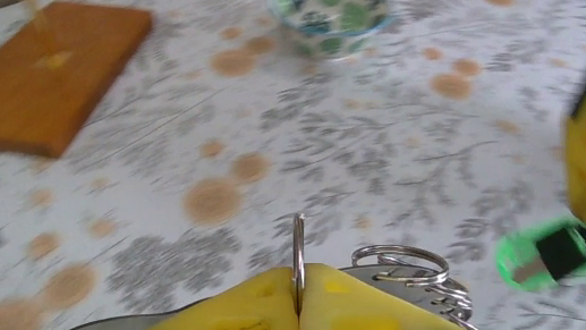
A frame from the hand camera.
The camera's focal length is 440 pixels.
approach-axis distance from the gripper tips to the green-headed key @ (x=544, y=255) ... 60 millimetres
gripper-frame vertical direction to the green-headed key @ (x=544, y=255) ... down
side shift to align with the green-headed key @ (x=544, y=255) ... 94 millimetres to the right
